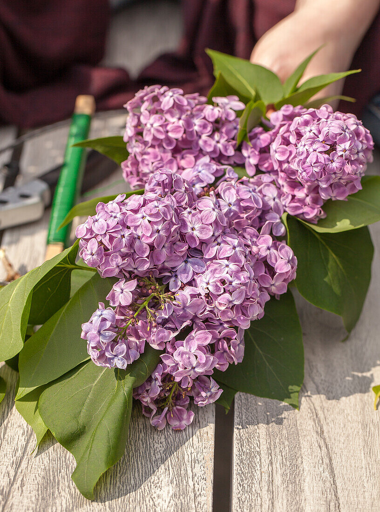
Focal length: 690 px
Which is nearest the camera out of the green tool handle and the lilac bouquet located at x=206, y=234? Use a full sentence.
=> Comparing the green tool handle and the lilac bouquet located at x=206, y=234, the smaller distance from the camera belongs to the lilac bouquet.
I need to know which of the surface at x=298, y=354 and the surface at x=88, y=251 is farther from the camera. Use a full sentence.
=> In this photo, of the surface at x=298, y=354 and the surface at x=88, y=251, the more distant one is the surface at x=298, y=354.
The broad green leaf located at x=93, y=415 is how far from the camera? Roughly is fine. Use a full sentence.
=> From where the picture was taken, the broad green leaf located at x=93, y=415 is about 0.43 metres away.
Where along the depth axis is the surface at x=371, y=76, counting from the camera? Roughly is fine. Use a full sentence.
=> The z-distance from the camera to the surface at x=371, y=76 is 0.67 metres.
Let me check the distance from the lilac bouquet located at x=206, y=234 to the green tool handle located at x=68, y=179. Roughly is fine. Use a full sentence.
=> Between the lilac bouquet located at x=206, y=234 and the green tool handle located at x=68, y=179, the distance is 0.23 metres.
